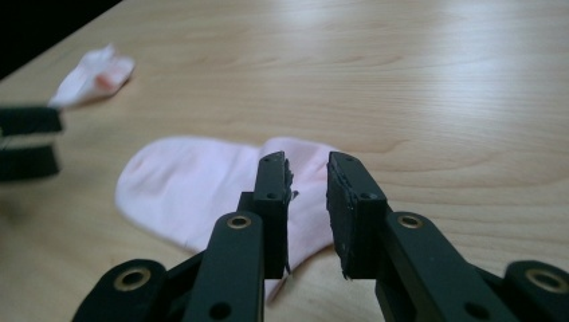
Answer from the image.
1. At what distance from the camera does pixel (250, 50) appear in cm?
32.0 centimetres
2. farther from camera: pixel (534, 18) than pixel (246, 238)? True or false?
true
3. What depth would a depth sensor at the camera report for pixel (81, 216) in cm?
21.3 centimetres
4. Give me the depth of pixel (218, 197). Give it in cm.
19.2 centimetres
5. Which is nearer to the camera, would you say: pixel (371, 263) or pixel (415, 81)?
pixel (371, 263)
6. need distance pixel (371, 263) to pixel (218, 197)
Give it in cm.
13.3 centimetres
